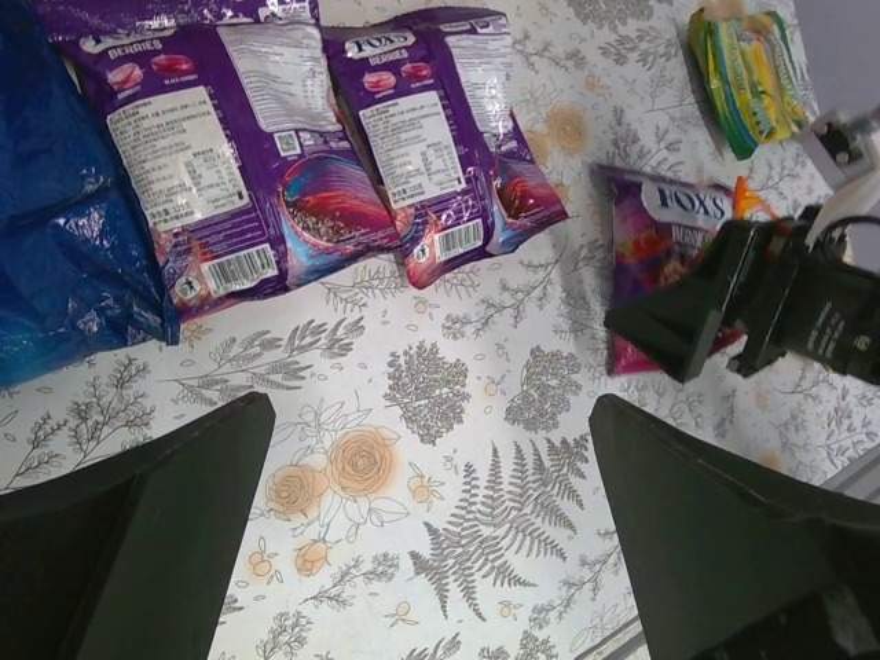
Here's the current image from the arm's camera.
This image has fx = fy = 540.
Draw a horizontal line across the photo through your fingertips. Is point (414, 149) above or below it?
Above.

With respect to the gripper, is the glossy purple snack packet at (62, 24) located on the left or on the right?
Left.

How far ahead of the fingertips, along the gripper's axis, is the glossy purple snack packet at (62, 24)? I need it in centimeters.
18.8 cm.

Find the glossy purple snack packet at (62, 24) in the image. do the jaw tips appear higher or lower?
Lower.

